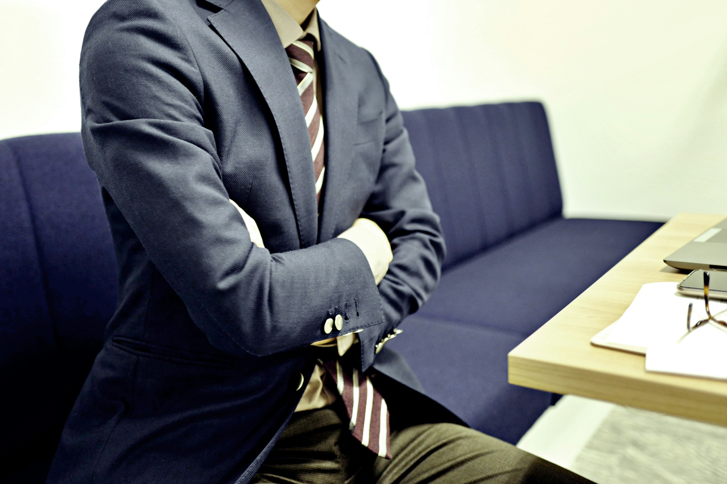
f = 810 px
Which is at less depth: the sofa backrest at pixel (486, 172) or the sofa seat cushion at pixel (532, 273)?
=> sofa seat cushion
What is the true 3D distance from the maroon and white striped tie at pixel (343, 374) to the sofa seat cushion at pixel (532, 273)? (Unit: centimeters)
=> 83.2
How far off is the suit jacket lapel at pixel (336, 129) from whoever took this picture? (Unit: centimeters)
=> 98.6
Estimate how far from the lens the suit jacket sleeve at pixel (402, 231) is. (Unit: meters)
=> 1.069
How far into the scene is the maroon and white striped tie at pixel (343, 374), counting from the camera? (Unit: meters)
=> 0.950
